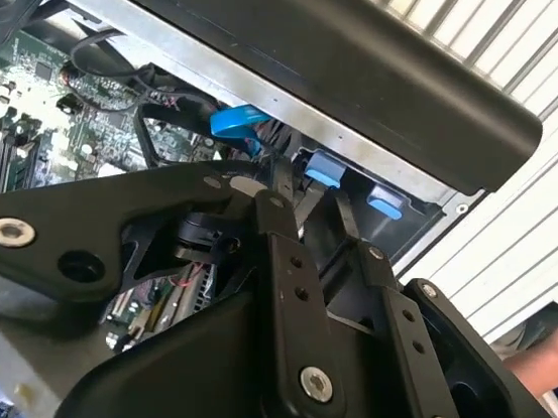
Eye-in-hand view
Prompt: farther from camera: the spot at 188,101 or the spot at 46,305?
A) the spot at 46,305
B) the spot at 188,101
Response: B)

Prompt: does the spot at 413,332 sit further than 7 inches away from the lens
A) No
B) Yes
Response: A)

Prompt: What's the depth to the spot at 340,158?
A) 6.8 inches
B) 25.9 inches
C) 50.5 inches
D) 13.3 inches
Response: A)

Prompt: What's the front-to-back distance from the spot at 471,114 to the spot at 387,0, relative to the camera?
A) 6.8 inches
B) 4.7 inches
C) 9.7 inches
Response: B)

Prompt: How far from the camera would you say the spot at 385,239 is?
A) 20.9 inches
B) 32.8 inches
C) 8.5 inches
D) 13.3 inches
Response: C)

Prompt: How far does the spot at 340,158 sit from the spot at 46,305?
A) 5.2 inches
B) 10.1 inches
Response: A)

